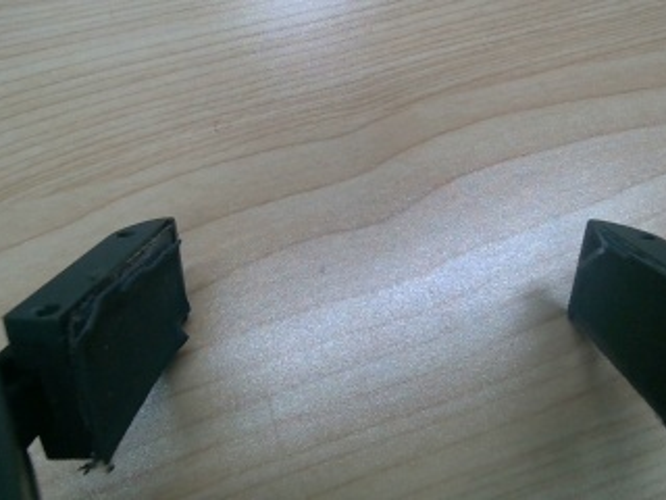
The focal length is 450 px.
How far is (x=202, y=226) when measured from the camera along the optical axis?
11.1 centimetres

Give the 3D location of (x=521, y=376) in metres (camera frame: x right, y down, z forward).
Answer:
(0.041, 0.027, 0.096)

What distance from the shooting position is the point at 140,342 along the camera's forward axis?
0.077m

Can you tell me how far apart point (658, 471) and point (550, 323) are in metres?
0.035

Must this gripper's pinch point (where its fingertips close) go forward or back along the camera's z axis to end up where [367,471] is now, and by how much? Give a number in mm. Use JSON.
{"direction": "back", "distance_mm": 22}

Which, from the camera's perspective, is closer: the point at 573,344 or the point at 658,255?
the point at 658,255

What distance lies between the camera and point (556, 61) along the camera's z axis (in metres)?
0.132

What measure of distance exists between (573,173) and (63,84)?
0.467 ft

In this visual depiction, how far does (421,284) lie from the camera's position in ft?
0.342

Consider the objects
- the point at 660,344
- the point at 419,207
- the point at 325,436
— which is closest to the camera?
the point at 660,344

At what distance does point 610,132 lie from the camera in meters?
0.122

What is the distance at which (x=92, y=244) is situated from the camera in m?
0.109

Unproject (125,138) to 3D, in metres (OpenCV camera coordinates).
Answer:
(-0.055, -0.030, 0.121)

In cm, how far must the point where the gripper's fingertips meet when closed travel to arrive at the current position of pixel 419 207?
1.5

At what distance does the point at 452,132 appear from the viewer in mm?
122

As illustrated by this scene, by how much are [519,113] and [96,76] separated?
0.120 m

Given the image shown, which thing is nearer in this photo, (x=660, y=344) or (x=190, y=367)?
(x=660, y=344)

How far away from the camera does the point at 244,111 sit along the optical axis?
12.5 centimetres

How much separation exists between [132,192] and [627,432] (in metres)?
0.125

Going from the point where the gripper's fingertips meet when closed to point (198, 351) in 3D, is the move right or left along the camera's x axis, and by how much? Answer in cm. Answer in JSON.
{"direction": "left", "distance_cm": 4.3}

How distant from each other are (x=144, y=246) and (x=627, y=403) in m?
0.102

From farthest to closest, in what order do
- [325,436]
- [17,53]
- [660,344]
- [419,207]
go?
[17,53] → [419,207] → [325,436] → [660,344]

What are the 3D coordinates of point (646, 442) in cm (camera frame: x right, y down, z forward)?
(6.5, 4.0, 9.0)

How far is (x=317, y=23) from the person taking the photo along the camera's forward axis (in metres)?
0.139

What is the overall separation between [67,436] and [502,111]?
12.3cm

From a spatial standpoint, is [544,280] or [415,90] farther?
[415,90]

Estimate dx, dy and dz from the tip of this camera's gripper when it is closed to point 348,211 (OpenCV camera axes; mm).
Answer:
(-10, -12, 1)
